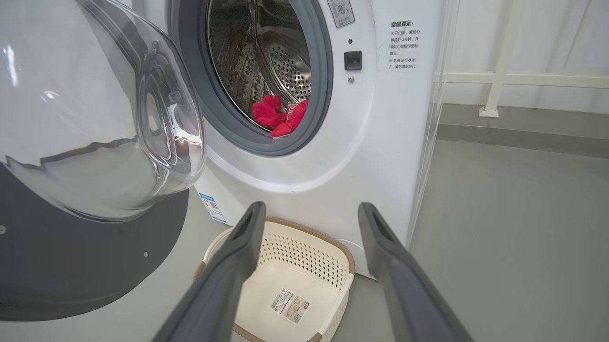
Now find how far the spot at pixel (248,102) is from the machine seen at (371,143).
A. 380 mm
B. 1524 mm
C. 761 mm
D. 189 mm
A.
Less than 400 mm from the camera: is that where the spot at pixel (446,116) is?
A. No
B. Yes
A.
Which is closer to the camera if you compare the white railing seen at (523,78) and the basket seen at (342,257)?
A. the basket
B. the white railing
A.
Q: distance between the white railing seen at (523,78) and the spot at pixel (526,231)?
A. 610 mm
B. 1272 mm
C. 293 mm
A.
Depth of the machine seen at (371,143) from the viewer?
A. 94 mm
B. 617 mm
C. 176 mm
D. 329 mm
D.
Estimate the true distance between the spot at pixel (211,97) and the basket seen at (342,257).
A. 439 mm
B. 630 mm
A.
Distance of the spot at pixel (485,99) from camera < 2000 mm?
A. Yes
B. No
A.
